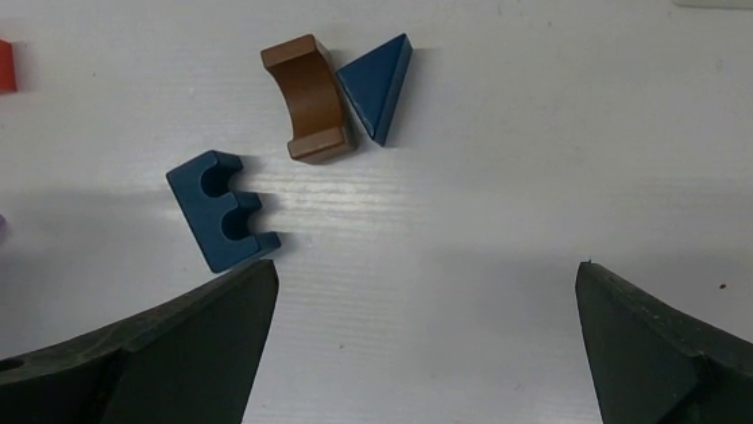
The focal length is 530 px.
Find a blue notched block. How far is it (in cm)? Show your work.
Position in the image: (220, 211)
Edges: (189, 225), (255, 193)
Size in pixels = sqrt((255 - 189)**2 + (225 - 193)**2) = 73 px
True size ~ 3.7 cm
Depth = focal length * true size / size in pixels = 530 * 3.7 / 73 = 26.9 cm
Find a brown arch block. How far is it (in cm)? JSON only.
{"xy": [308, 99], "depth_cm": 28.5}
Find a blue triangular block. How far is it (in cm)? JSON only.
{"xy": [378, 85], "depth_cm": 26.5}
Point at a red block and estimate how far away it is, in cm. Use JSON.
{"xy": [6, 65], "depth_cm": 30.3}
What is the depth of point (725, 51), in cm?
28.2
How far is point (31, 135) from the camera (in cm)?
30.8
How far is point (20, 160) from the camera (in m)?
0.308
